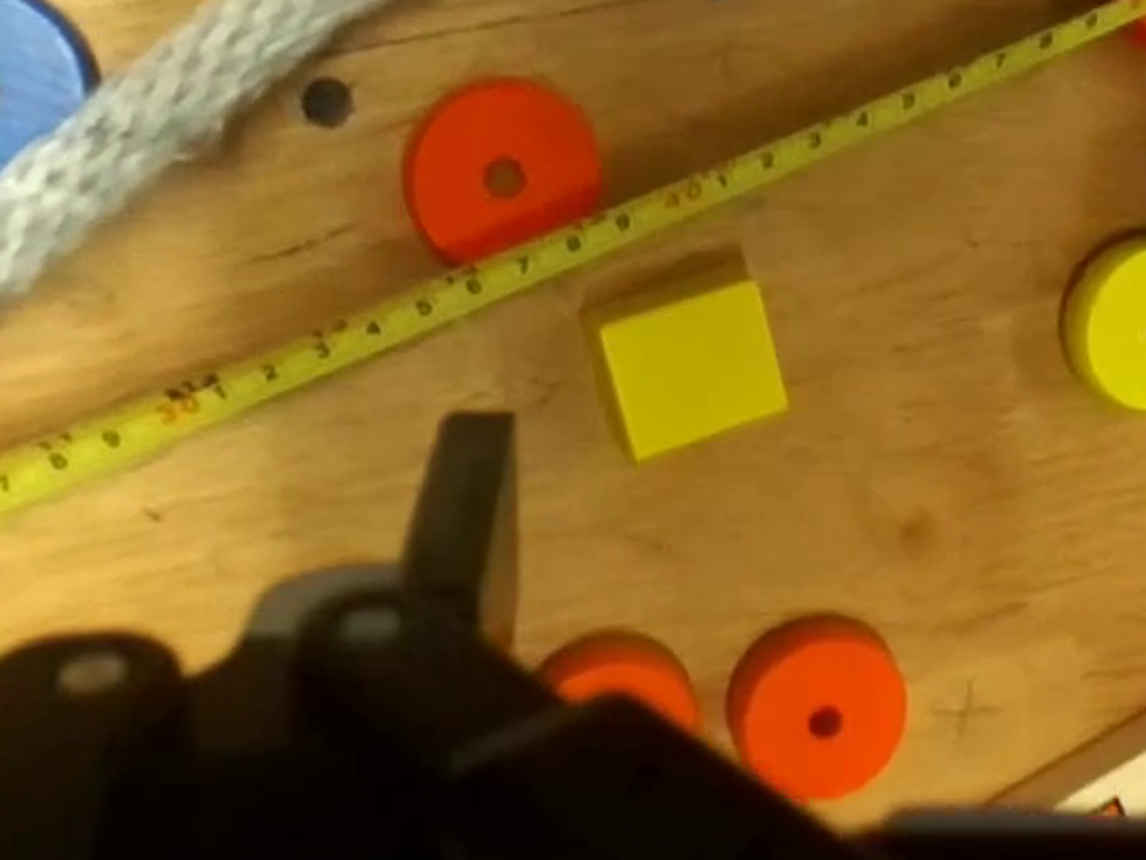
(1) How wide is the orange-red disc at [503, 157], so I know how far to open the claw?
Options: 1 centimeter | 7 centimeters | 4 centimeters | 2 centimeters
Solution: 4 centimeters
